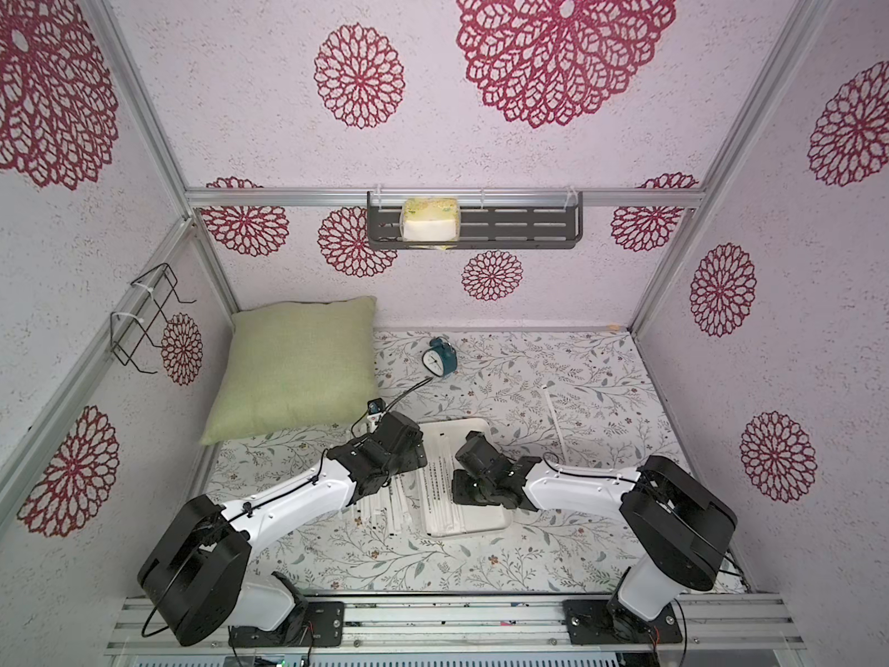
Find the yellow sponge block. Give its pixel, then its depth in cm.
(428, 220), 92.3 cm
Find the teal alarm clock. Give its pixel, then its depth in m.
(440, 357), 1.083 m
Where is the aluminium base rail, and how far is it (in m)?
(709, 622), 0.771 m
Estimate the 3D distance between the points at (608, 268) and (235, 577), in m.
1.115
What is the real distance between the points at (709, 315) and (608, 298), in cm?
27.9
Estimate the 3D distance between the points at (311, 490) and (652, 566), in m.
0.457
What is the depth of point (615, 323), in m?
1.280
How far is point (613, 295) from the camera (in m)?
1.199
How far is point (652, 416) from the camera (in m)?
1.052
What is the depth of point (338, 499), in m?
0.574
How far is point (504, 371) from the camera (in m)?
1.150
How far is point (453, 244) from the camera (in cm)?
93.6
